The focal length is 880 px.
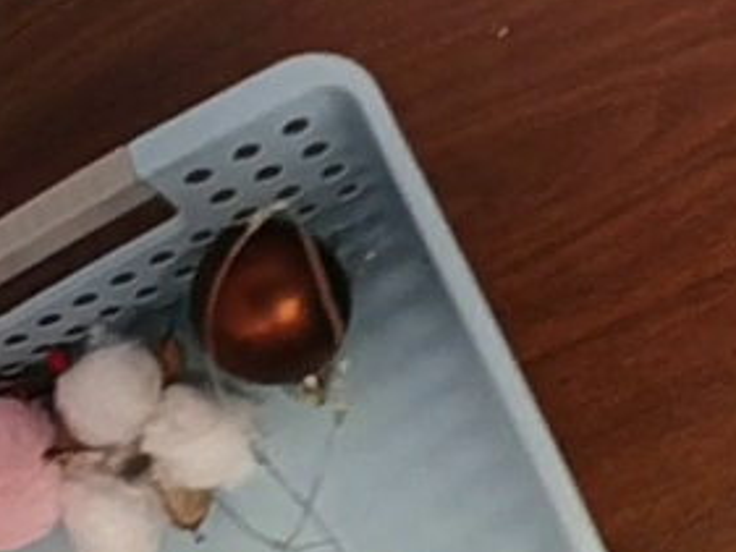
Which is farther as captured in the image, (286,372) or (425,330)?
(425,330)

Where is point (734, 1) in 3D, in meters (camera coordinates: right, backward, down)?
(0.127, -0.277, -0.095)

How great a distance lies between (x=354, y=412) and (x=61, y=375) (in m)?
0.094

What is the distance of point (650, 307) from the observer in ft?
0.863

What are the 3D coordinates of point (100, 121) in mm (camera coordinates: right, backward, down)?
(-103, -328, -60)

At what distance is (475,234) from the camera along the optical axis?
282 mm

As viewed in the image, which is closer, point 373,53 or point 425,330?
point 425,330

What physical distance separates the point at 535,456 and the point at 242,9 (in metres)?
0.216

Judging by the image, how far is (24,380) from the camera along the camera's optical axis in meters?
0.286

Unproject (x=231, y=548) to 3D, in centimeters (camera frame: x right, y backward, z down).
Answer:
(-4.4, -27.5, 8.8)

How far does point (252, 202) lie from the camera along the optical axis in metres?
0.255

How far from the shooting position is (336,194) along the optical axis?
0.270m

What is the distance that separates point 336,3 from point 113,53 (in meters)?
0.093

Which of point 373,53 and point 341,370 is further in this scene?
point 373,53

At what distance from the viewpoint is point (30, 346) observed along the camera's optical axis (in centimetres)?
27.9

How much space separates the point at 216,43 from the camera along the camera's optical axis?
0.323 metres

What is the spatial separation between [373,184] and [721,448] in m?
0.135

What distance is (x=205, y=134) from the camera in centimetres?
21.9

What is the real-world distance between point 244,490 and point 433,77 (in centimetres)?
15.2

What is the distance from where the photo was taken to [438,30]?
301mm

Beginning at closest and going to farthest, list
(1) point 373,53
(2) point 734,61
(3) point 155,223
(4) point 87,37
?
(3) point 155,223 → (2) point 734,61 → (1) point 373,53 → (4) point 87,37

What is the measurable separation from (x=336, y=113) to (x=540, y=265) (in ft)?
0.288

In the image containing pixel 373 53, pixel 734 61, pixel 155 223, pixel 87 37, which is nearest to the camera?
pixel 155 223
